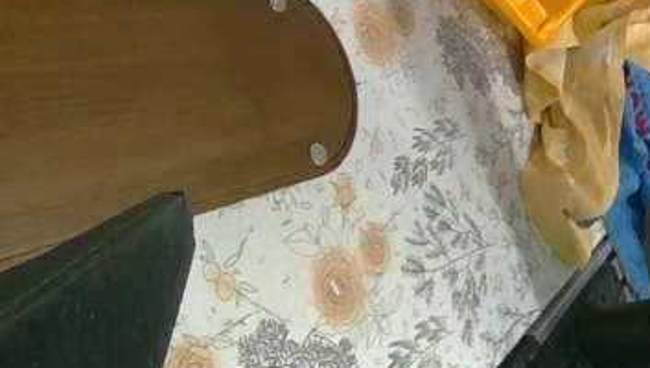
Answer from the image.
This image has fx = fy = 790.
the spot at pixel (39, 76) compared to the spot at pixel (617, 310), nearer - the spot at pixel (39, 76)
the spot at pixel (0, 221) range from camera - 26.6 cm
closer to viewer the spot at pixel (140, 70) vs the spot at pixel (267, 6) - the spot at pixel (140, 70)
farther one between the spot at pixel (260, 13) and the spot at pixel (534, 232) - the spot at pixel (534, 232)
